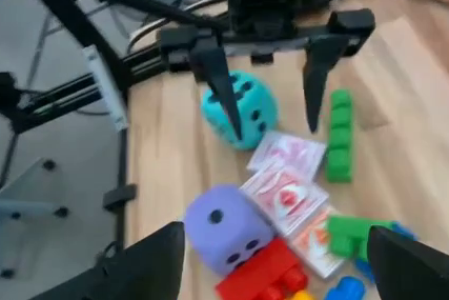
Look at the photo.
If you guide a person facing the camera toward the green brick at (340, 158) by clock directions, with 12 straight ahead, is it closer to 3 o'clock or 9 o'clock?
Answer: 9 o'clock
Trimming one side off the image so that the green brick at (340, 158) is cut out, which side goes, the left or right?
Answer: right
